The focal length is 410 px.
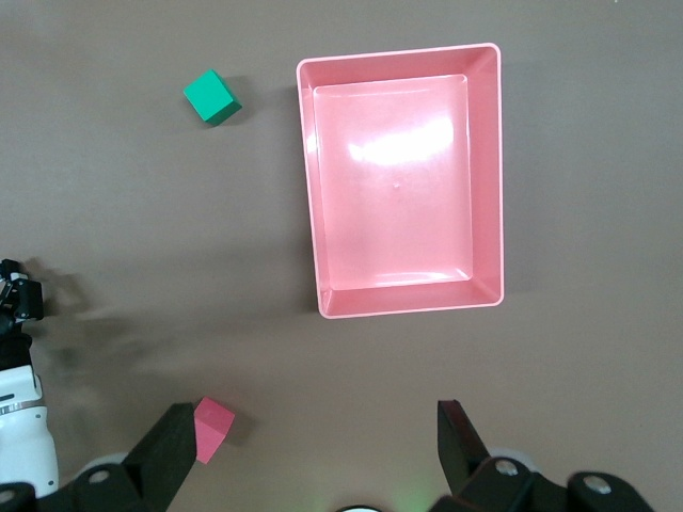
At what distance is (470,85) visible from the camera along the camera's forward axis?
1.845 ft

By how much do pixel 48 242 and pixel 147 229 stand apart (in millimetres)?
157

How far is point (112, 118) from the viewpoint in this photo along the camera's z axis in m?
0.589

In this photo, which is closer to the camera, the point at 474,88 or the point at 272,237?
the point at 474,88

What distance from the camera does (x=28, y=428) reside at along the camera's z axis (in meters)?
0.493

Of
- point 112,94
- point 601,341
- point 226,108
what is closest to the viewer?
point 226,108

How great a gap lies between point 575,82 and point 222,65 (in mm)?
494

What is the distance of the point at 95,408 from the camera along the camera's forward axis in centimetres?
67.7

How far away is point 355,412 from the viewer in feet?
2.205

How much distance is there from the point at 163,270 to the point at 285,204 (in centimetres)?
21.5

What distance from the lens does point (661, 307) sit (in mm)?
631

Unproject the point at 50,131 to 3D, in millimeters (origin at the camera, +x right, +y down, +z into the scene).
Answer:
(-426, -183, 594)

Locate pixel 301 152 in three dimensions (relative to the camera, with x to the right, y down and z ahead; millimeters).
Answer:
(-61, -152, 595)

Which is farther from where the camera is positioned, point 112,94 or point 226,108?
point 112,94

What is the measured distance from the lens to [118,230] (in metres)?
0.621

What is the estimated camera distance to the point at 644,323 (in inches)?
25.05

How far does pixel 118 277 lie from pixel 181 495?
0.393 metres
